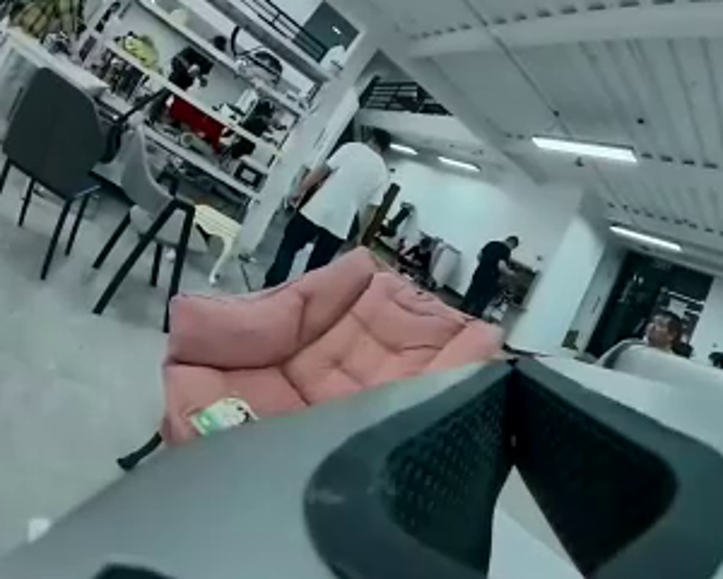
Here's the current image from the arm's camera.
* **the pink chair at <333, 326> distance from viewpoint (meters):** 1.2
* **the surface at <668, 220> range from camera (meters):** 3.6
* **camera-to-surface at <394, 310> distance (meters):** 1.2
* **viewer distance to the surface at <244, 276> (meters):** 3.1
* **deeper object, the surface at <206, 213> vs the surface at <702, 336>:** surface at <702, 336>
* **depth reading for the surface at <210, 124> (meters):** 3.2
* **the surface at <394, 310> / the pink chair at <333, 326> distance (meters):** 0.2
